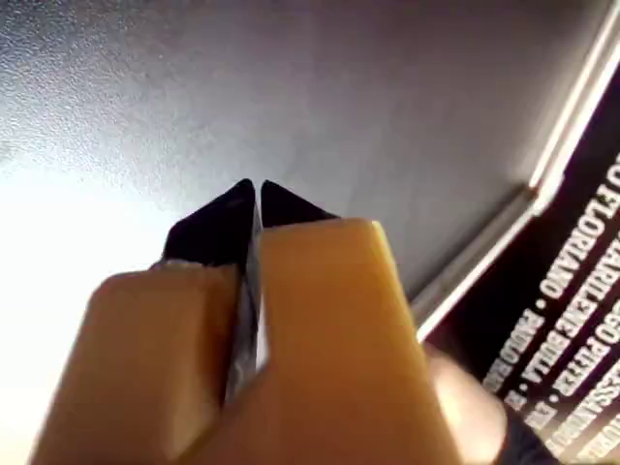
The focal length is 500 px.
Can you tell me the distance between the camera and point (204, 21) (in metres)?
0.198

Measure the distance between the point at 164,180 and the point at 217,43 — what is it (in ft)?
0.218

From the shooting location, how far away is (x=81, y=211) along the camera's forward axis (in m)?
0.215

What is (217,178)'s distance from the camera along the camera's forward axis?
9.82 inches

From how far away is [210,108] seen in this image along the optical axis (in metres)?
0.223

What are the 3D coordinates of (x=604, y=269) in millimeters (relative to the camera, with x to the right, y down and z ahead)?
(369, 23, 626)

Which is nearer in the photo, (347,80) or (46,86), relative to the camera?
(46,86)

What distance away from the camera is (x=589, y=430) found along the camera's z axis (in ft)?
2.513

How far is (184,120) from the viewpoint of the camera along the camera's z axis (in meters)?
0.219

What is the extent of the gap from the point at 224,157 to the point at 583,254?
0.558 meters

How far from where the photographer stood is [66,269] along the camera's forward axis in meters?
0.227

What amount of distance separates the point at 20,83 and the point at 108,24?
37 mm

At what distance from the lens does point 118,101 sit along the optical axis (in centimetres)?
19.6

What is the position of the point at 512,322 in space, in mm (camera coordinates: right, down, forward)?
(308, 111, 772)

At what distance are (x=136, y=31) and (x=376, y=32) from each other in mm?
124

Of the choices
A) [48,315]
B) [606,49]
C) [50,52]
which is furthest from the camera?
[606,49]

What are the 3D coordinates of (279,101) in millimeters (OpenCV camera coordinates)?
(-18, -74, 243)

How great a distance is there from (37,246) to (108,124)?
0.062 metres

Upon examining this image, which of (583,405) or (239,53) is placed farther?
(583,405)

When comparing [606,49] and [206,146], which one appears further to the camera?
[606,49]

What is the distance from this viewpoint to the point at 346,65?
25.4cm

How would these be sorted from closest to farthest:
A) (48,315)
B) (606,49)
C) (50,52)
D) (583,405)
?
(50,52), (48,315), (606,49), (583,405)

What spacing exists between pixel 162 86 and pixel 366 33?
0.359 feet
